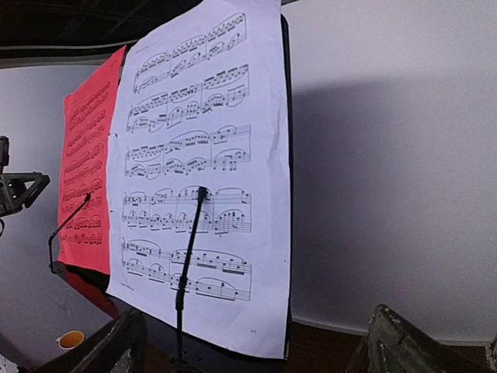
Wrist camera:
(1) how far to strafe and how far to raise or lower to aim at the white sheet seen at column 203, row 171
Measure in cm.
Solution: left by 4, then up by 2
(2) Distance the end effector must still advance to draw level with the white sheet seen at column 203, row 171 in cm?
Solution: 12
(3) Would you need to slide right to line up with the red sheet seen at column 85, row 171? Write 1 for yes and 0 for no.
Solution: 0
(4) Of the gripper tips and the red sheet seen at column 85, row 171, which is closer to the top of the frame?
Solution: the red sheet seen at column 85, row 171
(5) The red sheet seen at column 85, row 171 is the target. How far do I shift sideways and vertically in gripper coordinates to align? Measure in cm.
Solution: left by 24, then down by 2
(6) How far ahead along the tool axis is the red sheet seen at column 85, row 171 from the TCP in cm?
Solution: 23
